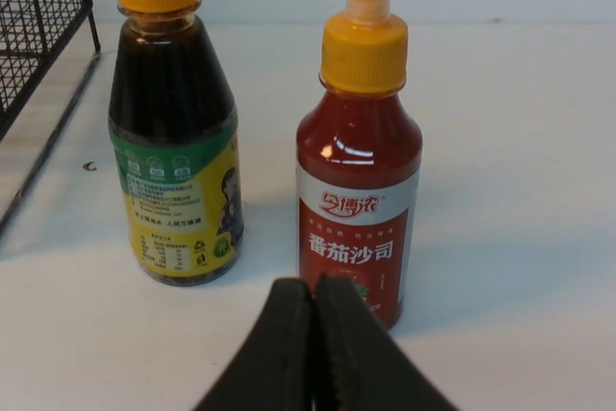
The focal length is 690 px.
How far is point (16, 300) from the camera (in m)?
0.336
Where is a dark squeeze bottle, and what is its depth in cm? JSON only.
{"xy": [173, 152], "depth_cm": 28.9}
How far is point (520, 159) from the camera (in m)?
0.437
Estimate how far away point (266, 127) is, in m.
0.469
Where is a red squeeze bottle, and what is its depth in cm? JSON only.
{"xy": [359, 167], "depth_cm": 25.5}
